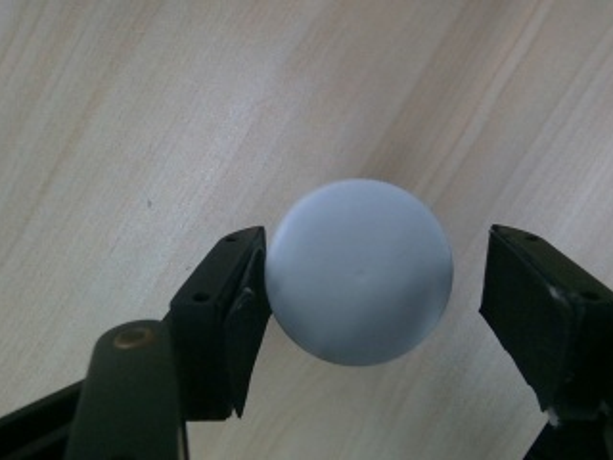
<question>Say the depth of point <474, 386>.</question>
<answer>Around 5.8 inches</answer>
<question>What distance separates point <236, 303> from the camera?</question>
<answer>Around 3.0 inches</answer>
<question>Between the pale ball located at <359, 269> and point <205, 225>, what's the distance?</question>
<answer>Around 2.7 inches</answer>
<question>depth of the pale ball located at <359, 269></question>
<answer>Around 3.5 inches</answer>
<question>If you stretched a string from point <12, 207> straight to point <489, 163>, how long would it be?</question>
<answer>Around 6.2 inches</answer>
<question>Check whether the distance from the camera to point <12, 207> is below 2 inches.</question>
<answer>No</answer>
